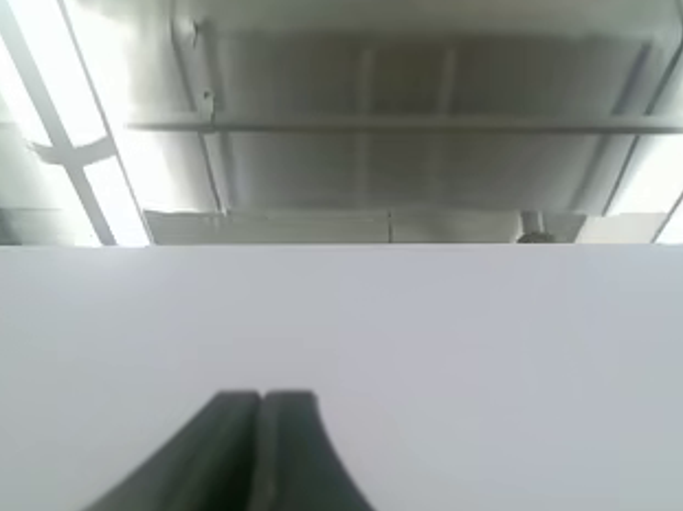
Q: What depth would a depth sensor at the camera report for the surface at x=5, y=459?
A: Approx. 58 centimetres.
Q: Give me the range from the camera to the surface at x=479, y=165.
A: Approx. 264 centimetres.
Q: Where along the depth axis is the surface at x=534, y=483, counting from the camera?
A: Approx. 57 centimetres.
Q: the camera and the surface at x=453, y=325 less than 50 centimetres apart?
A: No.
